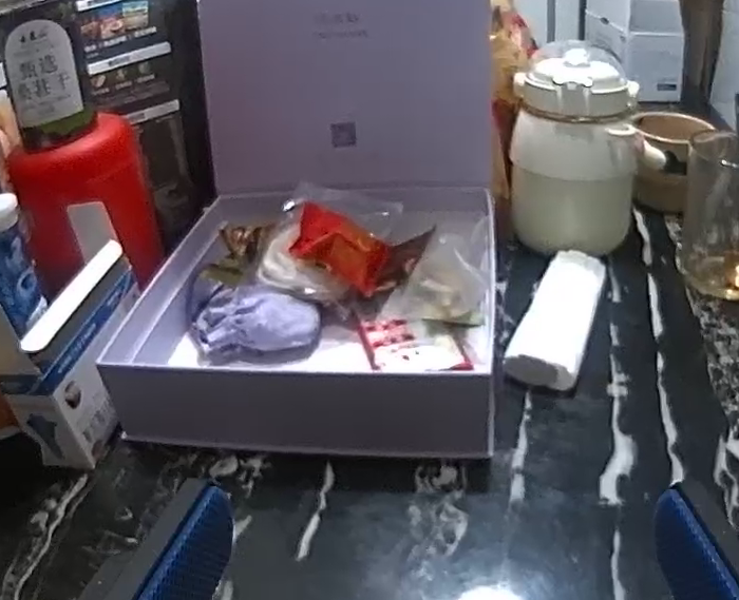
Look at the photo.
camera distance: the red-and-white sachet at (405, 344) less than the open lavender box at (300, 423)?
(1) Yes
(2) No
(2)
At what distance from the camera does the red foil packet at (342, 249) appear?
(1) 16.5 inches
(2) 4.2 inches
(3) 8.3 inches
(1)
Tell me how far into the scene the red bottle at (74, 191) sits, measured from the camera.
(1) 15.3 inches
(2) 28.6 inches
(1)
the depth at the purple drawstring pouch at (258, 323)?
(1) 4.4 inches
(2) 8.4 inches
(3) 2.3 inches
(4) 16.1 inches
(4)
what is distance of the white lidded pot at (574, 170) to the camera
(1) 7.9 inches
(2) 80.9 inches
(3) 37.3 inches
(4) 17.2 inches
(4)
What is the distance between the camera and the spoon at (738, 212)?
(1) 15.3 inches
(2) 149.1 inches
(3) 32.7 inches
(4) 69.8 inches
(1)
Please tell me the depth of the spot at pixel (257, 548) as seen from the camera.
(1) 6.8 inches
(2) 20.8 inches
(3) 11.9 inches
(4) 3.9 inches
(3)
